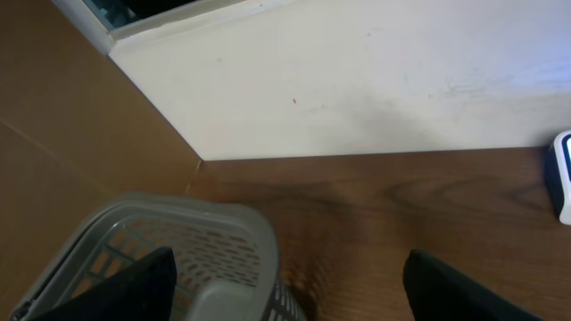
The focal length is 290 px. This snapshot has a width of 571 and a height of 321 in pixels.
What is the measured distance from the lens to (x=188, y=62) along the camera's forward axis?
1.835ft

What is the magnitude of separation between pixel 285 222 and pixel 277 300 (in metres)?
0.307

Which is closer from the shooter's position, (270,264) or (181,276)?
(270,264)

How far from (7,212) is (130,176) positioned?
21.2 cm

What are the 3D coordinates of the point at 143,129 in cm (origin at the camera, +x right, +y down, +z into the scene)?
(-32.8, -7.1, 65.5)

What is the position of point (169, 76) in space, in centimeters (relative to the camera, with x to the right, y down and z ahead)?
(-24.4, -17.6, 59.9)

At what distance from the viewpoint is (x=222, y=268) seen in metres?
0.470

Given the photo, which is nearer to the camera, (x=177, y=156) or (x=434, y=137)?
(x=434, y=137)

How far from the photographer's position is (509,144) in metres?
0.535

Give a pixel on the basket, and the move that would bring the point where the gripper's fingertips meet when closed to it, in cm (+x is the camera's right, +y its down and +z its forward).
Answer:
(179,226), offset (-13.7, 5.0, 27.3)

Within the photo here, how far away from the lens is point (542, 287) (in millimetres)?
395

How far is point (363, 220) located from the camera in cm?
55.0

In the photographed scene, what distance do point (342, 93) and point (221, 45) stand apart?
0.232m

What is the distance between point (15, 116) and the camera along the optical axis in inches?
17.71

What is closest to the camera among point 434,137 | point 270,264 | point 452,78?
point 270,264

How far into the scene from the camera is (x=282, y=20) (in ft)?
1.475

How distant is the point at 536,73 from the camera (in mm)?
422

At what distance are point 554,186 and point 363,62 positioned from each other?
1.157ft
